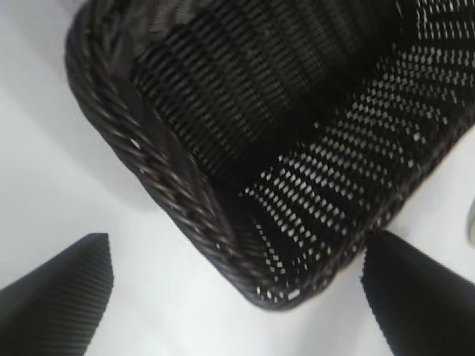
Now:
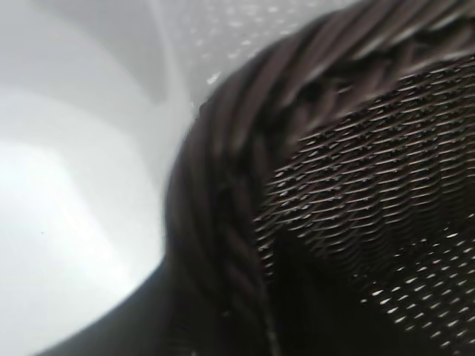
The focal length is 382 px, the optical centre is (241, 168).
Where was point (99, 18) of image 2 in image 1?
[26, 31]
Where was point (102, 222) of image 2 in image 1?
[78, 166]
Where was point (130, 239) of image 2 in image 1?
[102, 173]
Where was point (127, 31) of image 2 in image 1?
[48, 33]
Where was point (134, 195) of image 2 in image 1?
[94, 142]
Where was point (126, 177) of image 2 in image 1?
[84, 131]
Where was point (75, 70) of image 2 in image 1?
[23, 68]
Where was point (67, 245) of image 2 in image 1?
[61, 187]
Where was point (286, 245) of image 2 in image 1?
on the gripper
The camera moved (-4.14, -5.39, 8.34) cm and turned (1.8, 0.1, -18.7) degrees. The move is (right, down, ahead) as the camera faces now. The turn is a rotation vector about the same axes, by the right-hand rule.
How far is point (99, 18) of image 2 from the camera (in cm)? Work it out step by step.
Match in image 1: (26, 31)
Lens distortion: small
Corrected for the turn = (26, 31) rotated by (-1.8, -0.1, 18.7) degrees = (81, -17)
Shift in y = -17 - 18 = -35 px
Pixels from centre = -17 - 168 = -185 px
Depth = (focal length * move down - pixels from centre * move ahead) / shift = (382 * (-5.39) - (-185) * 8.34) / (-35) = (-2058.98 - (-1542.9)) / (-35) = -516.08 / (-35) = 14.7 cm
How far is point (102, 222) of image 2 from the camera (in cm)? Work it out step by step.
Match in image 1: (78, 166)
Lens distortion: small
Corrected for the turn = (78, 166) rotated by (-1.8, -0.1, 18.7) degrees = (85, 126)
Shift in y = 126 - 222 = -96 px
Pixels from centre = 126 - 168 = -42 px
Depth = (focal length * move down - pixels from centre * move ahead) / shift = (382 * (-5.39) - (-42) * 8.34) / (-96) = (-2058.98 - (-350.28)) / (-96) = -1708.7 / (-96) = 17.8 cm
